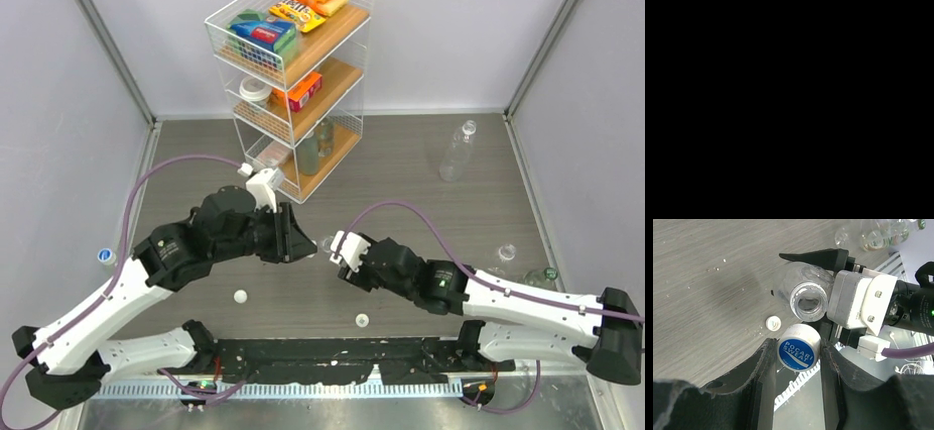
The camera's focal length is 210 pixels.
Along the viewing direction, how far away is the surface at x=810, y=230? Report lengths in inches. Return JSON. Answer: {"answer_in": 19.8}
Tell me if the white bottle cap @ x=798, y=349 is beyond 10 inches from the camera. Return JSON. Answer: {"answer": false}
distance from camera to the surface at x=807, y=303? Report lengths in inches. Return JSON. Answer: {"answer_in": 7.1}
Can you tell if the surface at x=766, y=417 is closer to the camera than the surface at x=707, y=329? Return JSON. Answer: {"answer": true}
